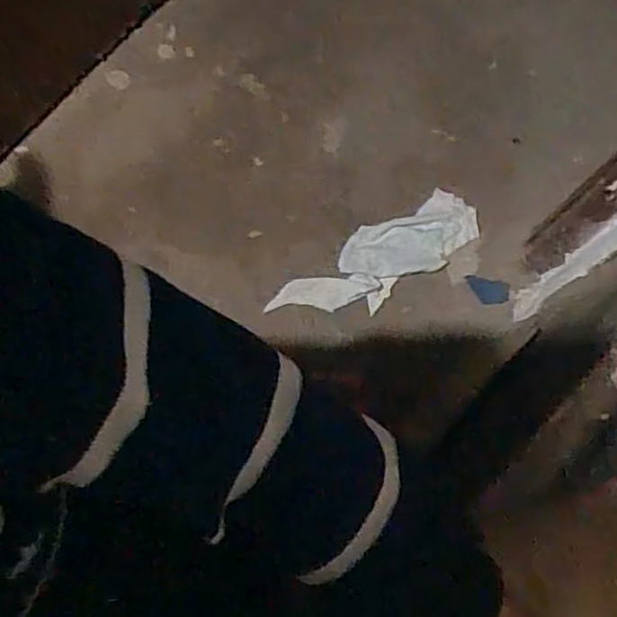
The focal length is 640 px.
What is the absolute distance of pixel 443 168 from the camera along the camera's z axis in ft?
3.575

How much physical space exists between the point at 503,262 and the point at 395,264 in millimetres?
175

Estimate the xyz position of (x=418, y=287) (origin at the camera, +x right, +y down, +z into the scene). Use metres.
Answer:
(0.180, -0.034, 1.047)

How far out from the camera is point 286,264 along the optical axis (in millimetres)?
1060

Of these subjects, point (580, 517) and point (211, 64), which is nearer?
point (580, 517)

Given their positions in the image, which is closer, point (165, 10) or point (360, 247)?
point (360, 247)

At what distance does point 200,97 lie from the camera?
44.40 inches

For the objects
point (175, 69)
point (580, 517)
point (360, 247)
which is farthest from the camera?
point (175, 69)

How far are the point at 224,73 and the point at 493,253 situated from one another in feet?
1.839

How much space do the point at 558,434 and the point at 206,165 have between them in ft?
2.743

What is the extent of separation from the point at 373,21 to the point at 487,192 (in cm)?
38.8

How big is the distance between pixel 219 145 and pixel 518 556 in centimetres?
89.5

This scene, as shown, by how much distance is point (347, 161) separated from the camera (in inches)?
43.78

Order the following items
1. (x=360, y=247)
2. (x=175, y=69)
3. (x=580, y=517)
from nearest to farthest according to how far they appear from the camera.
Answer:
(x=580, y=517) < (x=360, y=247) < (x=175, y=69)

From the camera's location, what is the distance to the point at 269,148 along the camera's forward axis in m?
1.117

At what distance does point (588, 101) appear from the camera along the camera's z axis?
1.098m

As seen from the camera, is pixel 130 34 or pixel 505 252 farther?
pixel 130 34

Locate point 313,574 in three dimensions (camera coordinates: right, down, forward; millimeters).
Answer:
(2, 127, 308)

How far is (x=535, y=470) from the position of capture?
0.409 m

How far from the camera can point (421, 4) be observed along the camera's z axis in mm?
1179

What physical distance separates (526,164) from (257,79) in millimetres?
484

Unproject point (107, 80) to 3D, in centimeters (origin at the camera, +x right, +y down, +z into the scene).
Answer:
(-36.0, -40.8, 115.1)

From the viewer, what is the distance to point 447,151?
1102 millimetres
